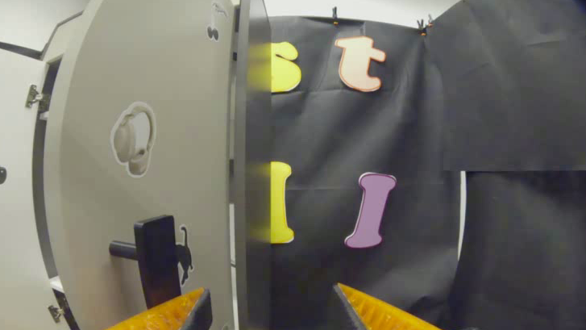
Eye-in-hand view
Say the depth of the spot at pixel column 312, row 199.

88.3 centimetres

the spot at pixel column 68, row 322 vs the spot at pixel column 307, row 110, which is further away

the spot at pixel column 307, row 110

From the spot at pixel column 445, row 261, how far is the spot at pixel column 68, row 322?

129.2 centimetres

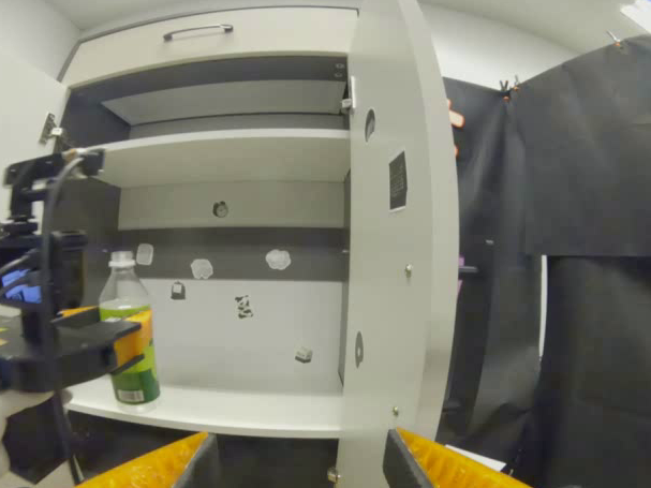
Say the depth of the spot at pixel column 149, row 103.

58.1 centimetres

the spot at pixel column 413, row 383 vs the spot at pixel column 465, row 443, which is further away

the spot at pixel column 465, row 443

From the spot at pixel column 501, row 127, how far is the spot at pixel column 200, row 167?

105.7 centimetres

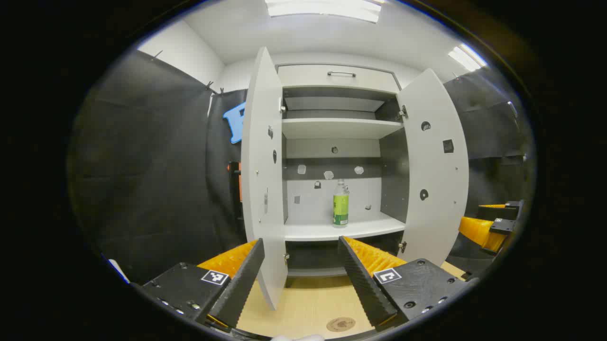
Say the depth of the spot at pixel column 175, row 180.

67.2 centimetres

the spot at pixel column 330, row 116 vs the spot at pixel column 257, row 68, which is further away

the spot at pixel column 330, row 116

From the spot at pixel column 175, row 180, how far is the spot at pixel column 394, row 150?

118.4 centimetres

